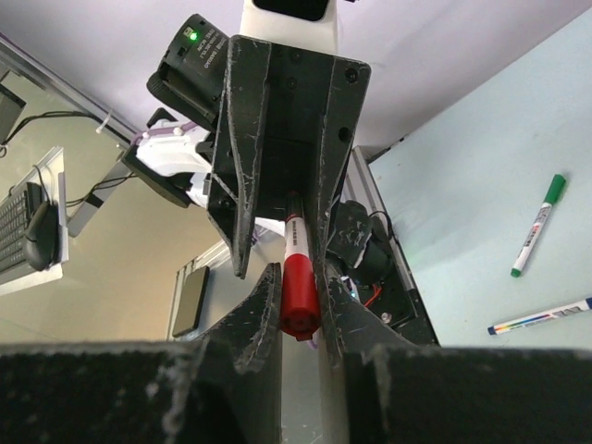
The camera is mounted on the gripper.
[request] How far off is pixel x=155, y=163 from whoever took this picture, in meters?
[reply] 0.509 m.
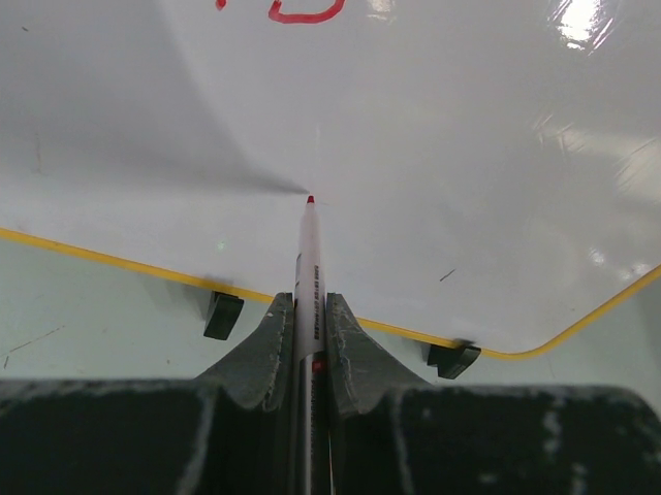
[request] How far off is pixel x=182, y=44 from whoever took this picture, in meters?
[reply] 0.143 m.
